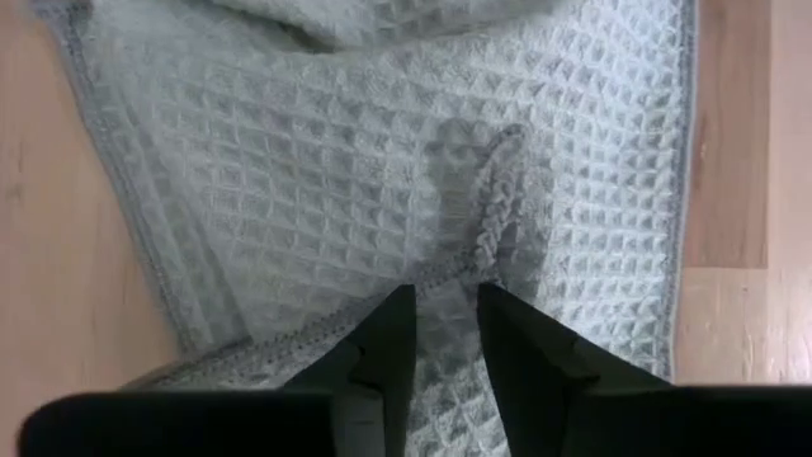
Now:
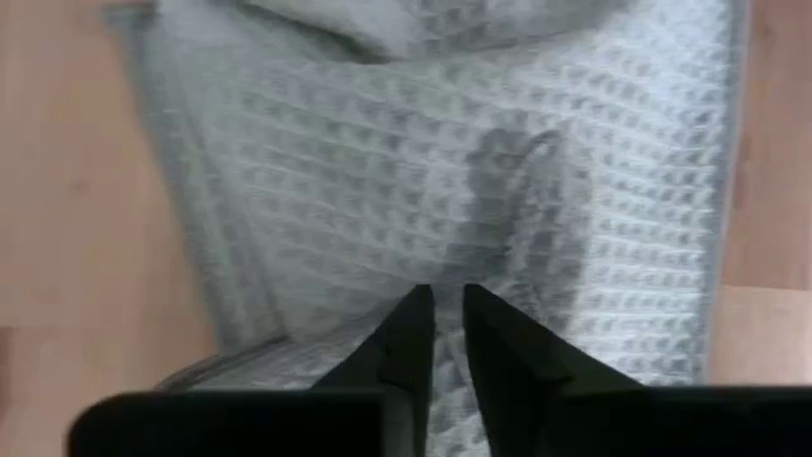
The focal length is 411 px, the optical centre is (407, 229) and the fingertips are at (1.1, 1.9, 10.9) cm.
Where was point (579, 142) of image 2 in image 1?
[539, 130]
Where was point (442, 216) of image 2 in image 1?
[402, 210]
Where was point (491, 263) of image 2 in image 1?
[460, 259]
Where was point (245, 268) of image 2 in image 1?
[201, 270]
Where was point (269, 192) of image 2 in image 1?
[225, 189]
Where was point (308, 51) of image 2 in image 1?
[255, 41]
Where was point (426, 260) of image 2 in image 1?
[390, 256]
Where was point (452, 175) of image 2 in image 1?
[410, 168]
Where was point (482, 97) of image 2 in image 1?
[436, 85]
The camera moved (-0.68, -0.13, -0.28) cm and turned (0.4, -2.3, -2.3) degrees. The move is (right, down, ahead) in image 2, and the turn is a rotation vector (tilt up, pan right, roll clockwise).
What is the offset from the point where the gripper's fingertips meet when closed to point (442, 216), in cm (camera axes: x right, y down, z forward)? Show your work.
Match in image 1: (402, 210)
Lens distortion: small
With the camera's turn undone = (402, 210) rotated by (-0.4, 2.3, 2.3) degrees = (419, 213)
Shift in x = 419 - 442 = -23 px
Pixels from centre = 419 - 407 = 12 px
Depth = (focal length × move right - pixels from centre × move ahead) / shift = (411 × (-0.68) - 12 × (-0.28)) / (-23) = (-279.48 - (-3.36)) / (-23) = -276.12 / (-23) = 12.0 cm
Right of the camera = (x - centre x) × depth / focal length = (442 - 407) × 12.0 / 411 = 1.0 cm
Down from the camera = (y - centre y) × depth / focal length = (216 - 229) × 12.0 / 411 = -0.4 cm
From the fingertips = (right, down, depth) - fingertips = (1.0, -0.4, 12.0) - (1.1, 1.9, 10.9) = (-0.1, -2.3, 1.1) cm
Between the fingers? no
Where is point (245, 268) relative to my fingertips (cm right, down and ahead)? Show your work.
Match in image 1: (201, 270)
Lens distortion: small
With the camera's turn undone = (201, 270) rotated by (-0.4, 2.3, 2.3) degrees = (220, 264)
Shift in x = 220 - 245 = -25 px
Pixels from centre = 220 - 407 = -187 px
Depth = (focal length × move right - pixels from centre × move ahead) / shift = (411 × (-0.68) - (-187) × (-0.28)) / (-25) = (-279.48 - 52.36) / (-25) = -331.84 / (-25) = 13.3 cm
Right of the camera = (x - centre x) × depth / focal length = (245 - 407) × 13.3 / 411 = -5.2 cm
Down from the camera = (y - centre y) × depth / focal length = (268 - 229) × 13.3 / 411 = 1.3 cm
From the fingertips = (right, down, depth) - fingertips = (-5.2, 1.3, 13.3) - (1.1, 1.9, 10.9) = (-6.3, -0.6, 2.4) cm
Between the fingers? no
